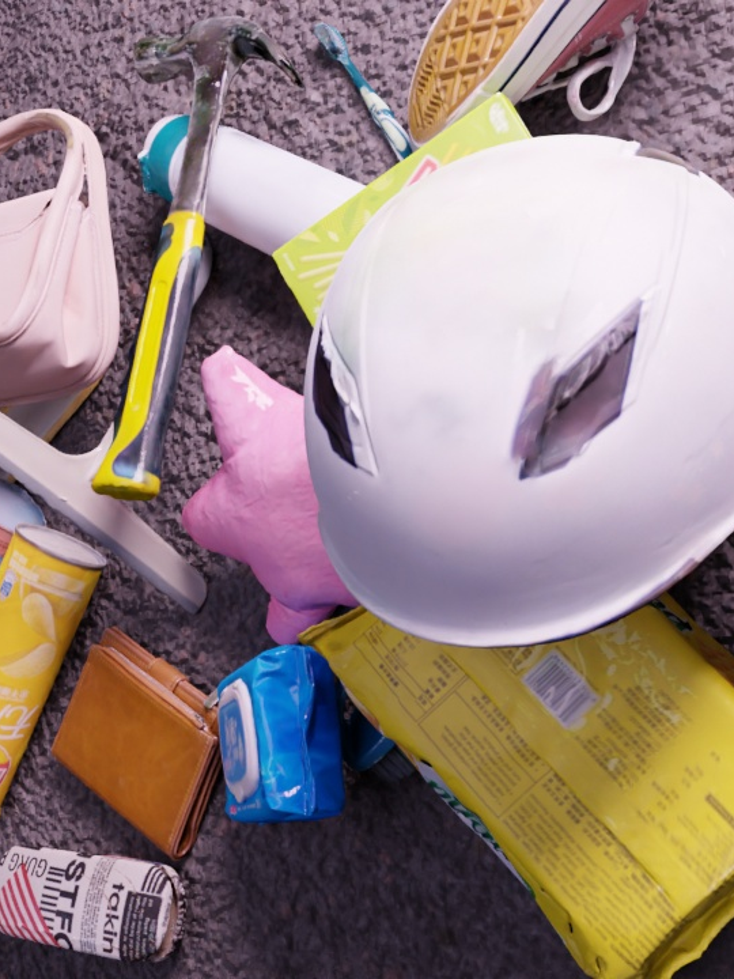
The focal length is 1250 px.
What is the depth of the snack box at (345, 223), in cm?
69.5
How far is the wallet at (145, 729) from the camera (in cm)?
83.2
